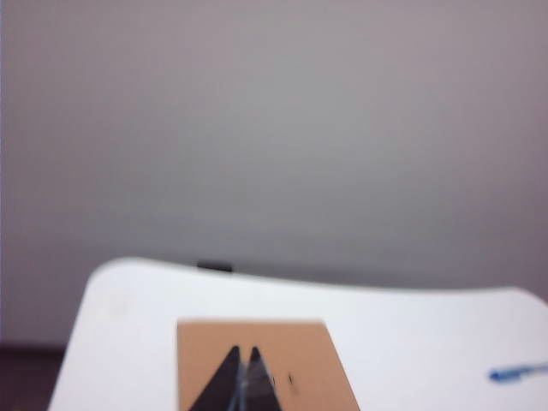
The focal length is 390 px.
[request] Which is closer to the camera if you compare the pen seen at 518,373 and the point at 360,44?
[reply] The pen seen at 518,373.
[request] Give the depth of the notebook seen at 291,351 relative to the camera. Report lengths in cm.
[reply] 44.0 cm.
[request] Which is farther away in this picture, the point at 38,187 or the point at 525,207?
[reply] The point at 525,207.
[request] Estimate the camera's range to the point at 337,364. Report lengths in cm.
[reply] 44.4 cm.
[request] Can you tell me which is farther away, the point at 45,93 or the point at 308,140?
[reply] The point at 308,140.
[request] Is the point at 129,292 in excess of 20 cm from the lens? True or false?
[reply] True.
